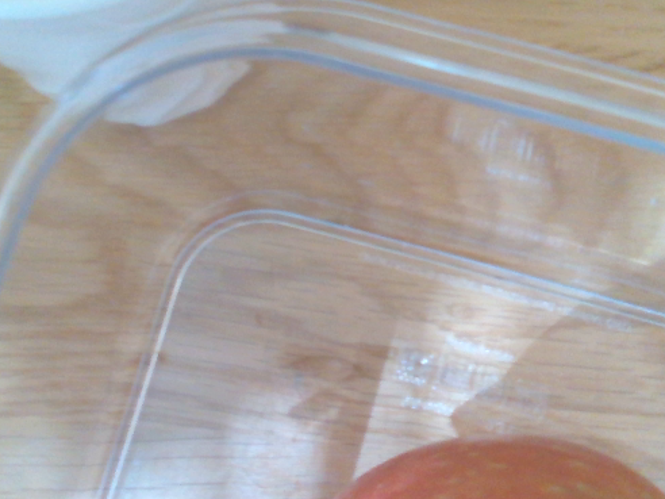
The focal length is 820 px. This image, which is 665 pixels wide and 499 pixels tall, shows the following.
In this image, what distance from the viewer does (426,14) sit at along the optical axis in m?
0.21

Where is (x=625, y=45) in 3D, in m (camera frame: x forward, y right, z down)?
(0.210, 0.073, -0.051)

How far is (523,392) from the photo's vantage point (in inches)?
7.97

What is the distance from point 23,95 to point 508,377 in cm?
13.8

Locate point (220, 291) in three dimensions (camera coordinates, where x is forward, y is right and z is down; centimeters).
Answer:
(20.0, -2.7, 1.0)

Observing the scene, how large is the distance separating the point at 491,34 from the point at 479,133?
25 mm

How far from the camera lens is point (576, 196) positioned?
0.680 feet

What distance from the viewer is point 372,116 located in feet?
0.68

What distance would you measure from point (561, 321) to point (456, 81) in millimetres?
65

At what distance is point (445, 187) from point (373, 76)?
3.3 centimetres

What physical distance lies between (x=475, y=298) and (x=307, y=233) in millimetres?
44

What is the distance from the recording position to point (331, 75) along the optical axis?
20.6cm

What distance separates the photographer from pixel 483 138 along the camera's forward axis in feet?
0.68

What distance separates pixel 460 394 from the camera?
0.658 feet

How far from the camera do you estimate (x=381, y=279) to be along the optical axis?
202 mm

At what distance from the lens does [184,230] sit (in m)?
0.20

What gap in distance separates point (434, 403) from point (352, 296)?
3.2 cm

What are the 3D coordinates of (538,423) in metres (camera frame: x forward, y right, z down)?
(0.202, 0.050, 0.042)
